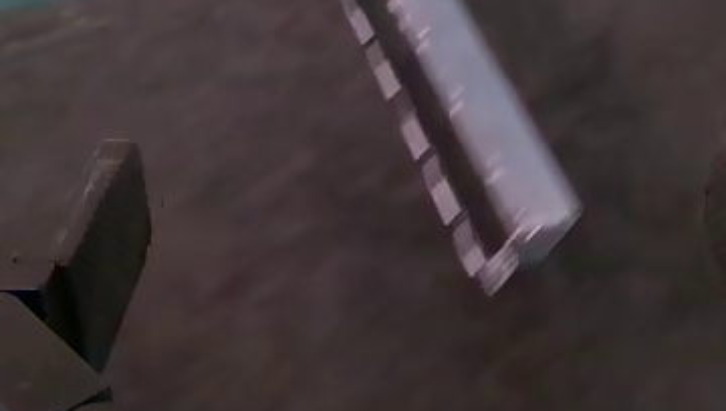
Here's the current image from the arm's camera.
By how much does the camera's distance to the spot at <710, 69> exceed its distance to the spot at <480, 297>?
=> 6.8 centimeters
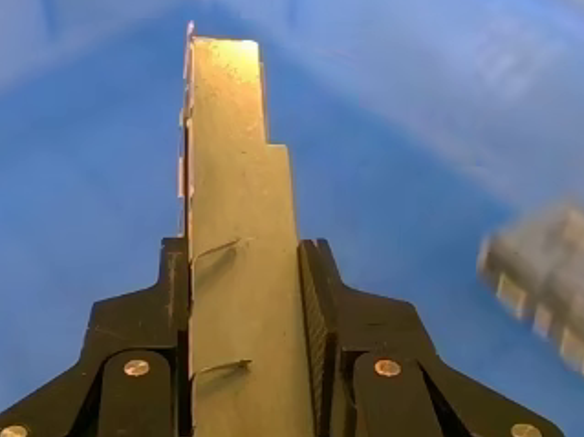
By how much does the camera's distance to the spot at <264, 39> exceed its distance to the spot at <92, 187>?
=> 5.7 centimeters
